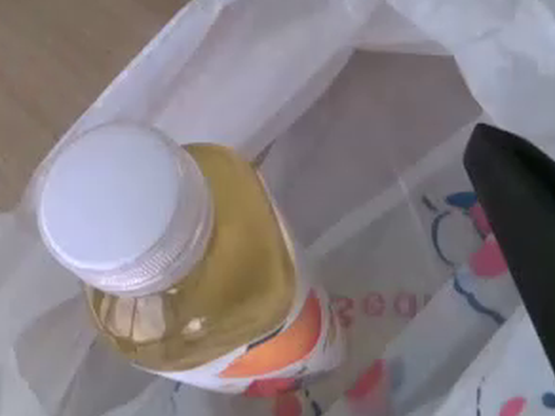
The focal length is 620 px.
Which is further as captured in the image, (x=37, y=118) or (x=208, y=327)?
(x=37, y=118)

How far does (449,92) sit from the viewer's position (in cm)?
32.0

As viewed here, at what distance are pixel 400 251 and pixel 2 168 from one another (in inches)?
10.06

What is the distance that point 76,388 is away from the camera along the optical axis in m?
0.293

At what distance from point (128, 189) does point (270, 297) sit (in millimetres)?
49

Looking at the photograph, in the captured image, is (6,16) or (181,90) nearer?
(181,90)

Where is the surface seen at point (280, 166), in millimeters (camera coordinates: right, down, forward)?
(0, -22, 322)

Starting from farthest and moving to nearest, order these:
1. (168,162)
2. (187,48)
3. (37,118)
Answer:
1. (37,118)
2. (187,48)
3. (168,162)

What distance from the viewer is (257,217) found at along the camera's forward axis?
164 millimetres

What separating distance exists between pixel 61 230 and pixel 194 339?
0.046 metres

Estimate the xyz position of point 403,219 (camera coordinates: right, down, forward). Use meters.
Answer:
(0.059, 0.005, 0.311)

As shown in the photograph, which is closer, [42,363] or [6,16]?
[42,363]

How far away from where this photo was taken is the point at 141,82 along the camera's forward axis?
0.263m

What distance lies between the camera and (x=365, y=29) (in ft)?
0.958

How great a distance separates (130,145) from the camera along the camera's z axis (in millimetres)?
143

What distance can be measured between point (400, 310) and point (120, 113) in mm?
154

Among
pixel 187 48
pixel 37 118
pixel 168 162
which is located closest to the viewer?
pixel 168 162

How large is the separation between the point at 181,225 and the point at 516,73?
0.156m

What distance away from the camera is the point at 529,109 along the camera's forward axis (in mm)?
238

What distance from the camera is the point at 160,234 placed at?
0.133 meters

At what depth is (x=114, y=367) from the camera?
0.975 feet

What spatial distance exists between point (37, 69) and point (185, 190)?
338 mm

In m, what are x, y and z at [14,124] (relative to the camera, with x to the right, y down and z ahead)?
(-0.181, -0.058, 0.403)
